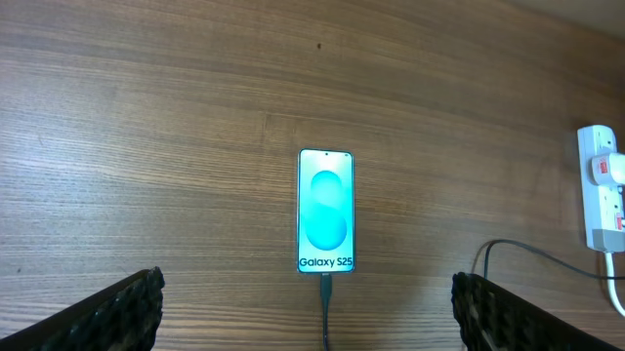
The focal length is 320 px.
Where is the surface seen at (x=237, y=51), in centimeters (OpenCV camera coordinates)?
(-9.2, -15.4, 38.7)

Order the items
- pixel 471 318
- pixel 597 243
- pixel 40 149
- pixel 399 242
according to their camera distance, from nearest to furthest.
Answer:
1. pixel 471 318
2. pixel 40 149
3. pixel 399 242
4. pixel 597 243

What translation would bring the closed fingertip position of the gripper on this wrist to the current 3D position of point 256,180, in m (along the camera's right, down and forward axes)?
(-0.064, -0.029, 0.270)

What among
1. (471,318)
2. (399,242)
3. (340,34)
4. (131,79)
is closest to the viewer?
(471,318)

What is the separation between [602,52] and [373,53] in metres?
0.496

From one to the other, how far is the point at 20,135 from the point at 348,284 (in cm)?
37.5

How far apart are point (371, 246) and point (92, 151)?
0.327m

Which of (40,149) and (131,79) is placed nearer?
(40,149)

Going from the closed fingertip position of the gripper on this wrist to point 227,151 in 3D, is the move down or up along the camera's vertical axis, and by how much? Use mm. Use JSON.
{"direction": "up", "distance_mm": 62}

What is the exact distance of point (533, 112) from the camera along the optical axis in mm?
518

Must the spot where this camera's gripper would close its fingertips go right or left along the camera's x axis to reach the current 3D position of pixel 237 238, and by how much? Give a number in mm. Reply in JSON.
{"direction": "left", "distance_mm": 82}

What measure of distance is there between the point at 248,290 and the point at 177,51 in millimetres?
284

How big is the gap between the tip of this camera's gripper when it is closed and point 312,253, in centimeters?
27.6

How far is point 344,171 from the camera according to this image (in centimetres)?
39.4

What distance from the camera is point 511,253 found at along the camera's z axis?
0.454m

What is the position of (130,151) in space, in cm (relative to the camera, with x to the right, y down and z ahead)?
(-19.3, -2.6, 33.2)

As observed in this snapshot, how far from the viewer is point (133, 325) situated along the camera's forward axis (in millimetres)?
83

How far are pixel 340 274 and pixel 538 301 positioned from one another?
1.022ft

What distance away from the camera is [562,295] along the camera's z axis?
469 millimetres

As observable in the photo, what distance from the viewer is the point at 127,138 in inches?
13.12

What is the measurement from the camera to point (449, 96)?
18.56 inches

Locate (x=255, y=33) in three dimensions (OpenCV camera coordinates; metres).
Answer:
(-0.073, -0.180, 0.397)

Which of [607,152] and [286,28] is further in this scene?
[607,152]

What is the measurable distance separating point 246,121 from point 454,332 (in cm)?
37.6

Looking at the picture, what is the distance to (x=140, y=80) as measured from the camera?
34.7 centimetres

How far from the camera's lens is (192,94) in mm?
362

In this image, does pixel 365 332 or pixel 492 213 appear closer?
pixel 365 332
